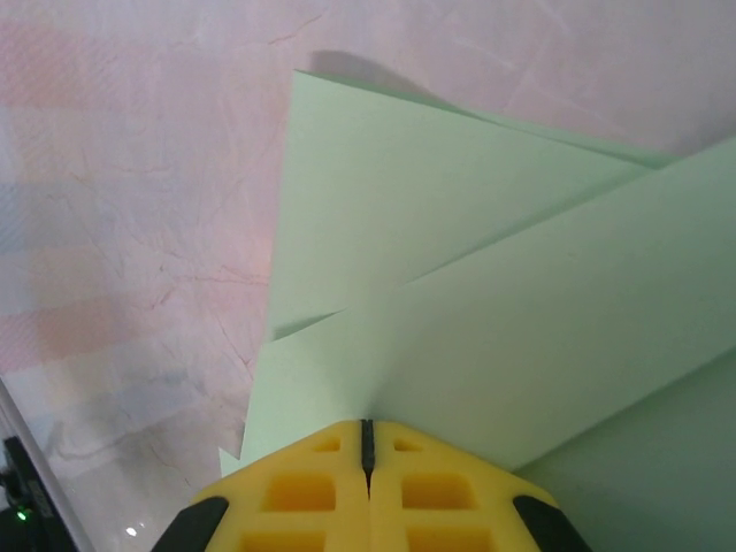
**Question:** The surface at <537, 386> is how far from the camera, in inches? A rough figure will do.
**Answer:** 3 inches

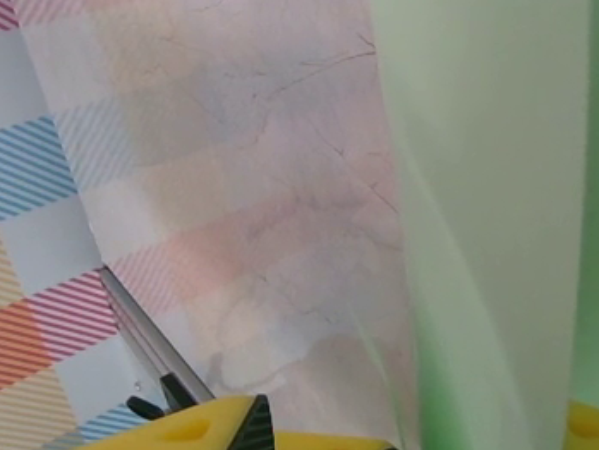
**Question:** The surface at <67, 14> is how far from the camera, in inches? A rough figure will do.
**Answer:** 16 inches

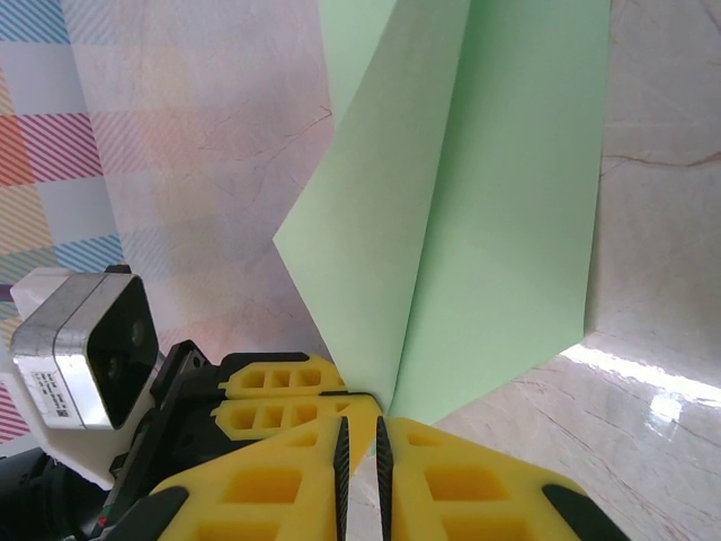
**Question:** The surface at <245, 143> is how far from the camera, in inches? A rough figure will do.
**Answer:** 9 inches

